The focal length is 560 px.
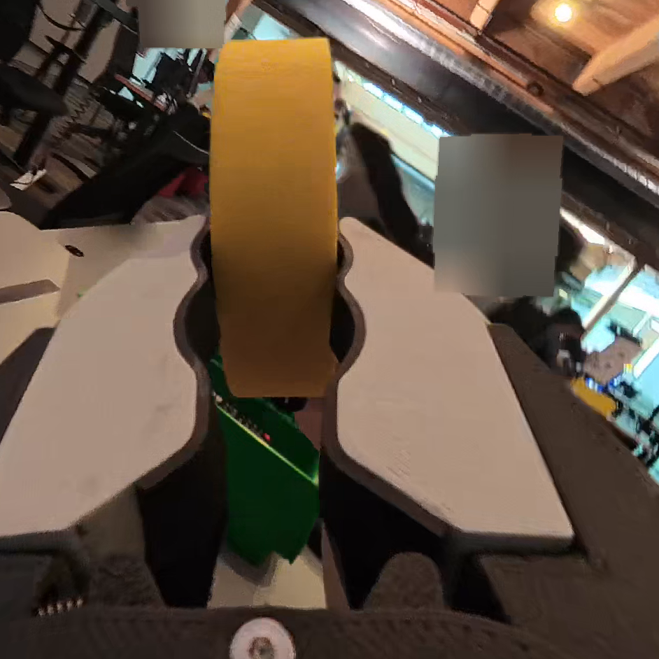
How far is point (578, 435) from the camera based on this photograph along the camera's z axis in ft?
0.265

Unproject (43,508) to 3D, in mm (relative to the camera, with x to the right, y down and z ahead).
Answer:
(-33, 20, 65)

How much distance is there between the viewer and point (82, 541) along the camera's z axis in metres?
0.064

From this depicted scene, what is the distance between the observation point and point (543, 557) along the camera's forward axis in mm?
68

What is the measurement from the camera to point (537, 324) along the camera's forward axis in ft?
1.040

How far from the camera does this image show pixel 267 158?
0.355ft

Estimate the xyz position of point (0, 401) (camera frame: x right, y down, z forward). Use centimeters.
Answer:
(-4.6, 0.9, 7.6)

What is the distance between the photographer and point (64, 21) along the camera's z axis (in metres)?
4.469

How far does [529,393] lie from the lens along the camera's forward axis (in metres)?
0.086

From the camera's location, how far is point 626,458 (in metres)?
0.079

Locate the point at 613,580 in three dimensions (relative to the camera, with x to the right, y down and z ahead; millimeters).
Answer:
(29, 25, 66)

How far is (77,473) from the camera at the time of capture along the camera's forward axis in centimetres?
6.9
